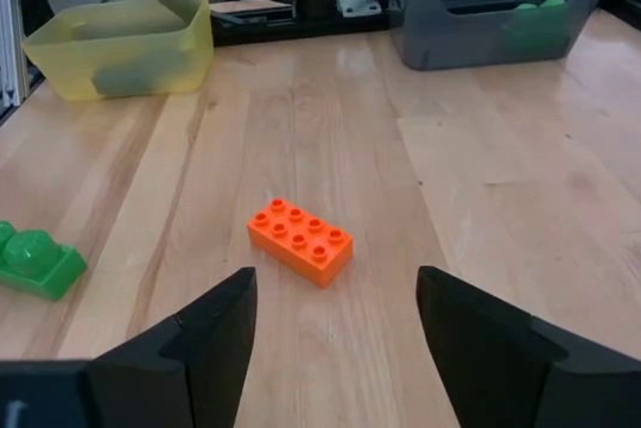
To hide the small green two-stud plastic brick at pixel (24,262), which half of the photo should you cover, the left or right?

left

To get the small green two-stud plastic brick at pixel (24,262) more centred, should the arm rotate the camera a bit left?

yes

